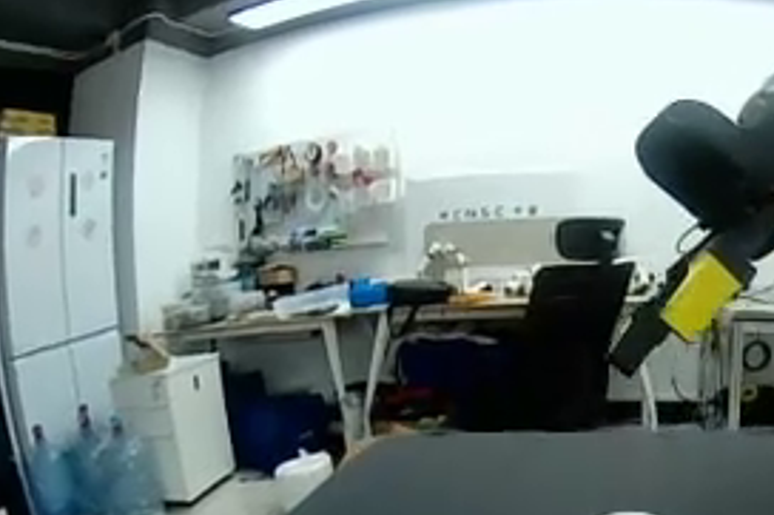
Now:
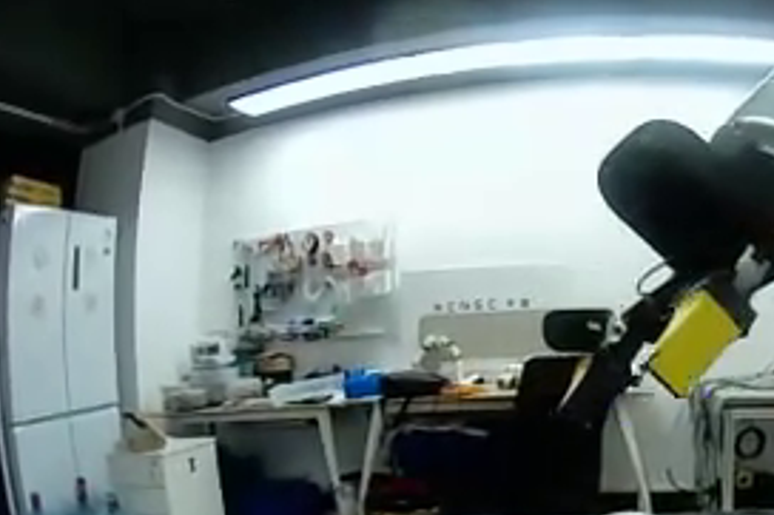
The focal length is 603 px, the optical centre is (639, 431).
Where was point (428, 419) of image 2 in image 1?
[434, 327]
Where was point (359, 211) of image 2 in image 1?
[361, 121]
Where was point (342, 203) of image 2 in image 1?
[344, 112]
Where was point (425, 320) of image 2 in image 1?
[430, 228]
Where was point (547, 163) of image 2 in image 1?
[560, 72]
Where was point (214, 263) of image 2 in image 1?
[214, 178]
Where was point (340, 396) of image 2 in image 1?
[344, 307]
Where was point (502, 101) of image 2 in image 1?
[512, 10]
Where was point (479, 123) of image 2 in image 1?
[488, 32]
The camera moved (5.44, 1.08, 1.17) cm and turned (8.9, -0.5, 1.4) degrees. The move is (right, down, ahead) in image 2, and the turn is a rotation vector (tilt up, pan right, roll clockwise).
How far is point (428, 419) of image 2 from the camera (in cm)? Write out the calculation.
Same point in image 1: (434, 327)
Lens distortion: too large to triangulate
Depth by eye ≈ 269.0 cm
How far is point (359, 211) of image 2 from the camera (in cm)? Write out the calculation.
Same point in image 1: (361, 121)
Lens distortion: too large to triangulate
Depth by eye ≈ 299.6 cm
